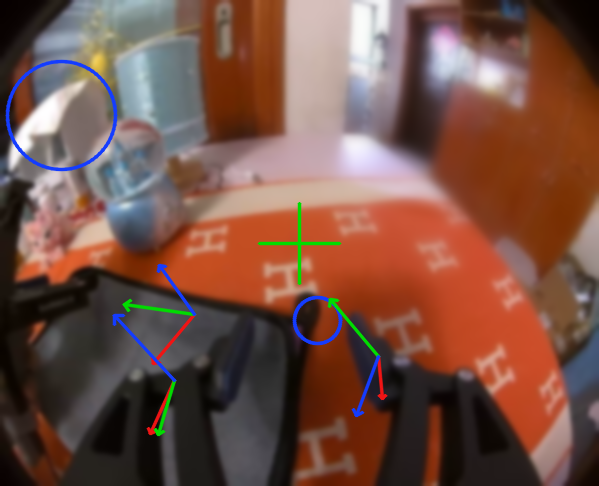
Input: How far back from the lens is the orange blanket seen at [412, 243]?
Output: 24.5 cm
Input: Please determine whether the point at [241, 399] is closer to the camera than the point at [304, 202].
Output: yes
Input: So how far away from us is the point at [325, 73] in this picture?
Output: 41.8 cm
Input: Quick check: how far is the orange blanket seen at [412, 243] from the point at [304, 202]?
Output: 14.6 cm
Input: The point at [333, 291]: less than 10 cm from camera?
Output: no
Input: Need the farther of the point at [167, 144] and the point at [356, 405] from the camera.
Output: the point at [167, 144]
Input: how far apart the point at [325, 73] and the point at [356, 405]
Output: 61.6 cm
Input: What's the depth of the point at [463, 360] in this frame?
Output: 14.7 cm
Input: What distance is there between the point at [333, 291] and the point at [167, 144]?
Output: 28.7 cm
